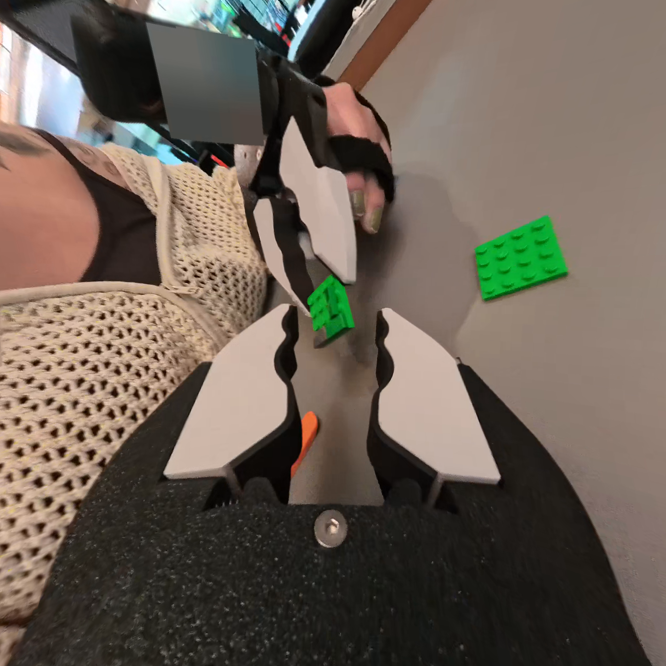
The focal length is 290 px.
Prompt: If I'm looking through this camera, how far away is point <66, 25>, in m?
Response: 0.465 m

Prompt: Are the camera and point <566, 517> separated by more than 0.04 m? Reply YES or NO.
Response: YES

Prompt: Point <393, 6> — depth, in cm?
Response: 32.6 cm

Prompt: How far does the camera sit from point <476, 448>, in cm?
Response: 6.7 cm

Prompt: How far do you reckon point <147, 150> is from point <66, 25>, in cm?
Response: 518.7 cm

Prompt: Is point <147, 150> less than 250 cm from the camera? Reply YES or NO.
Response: NO

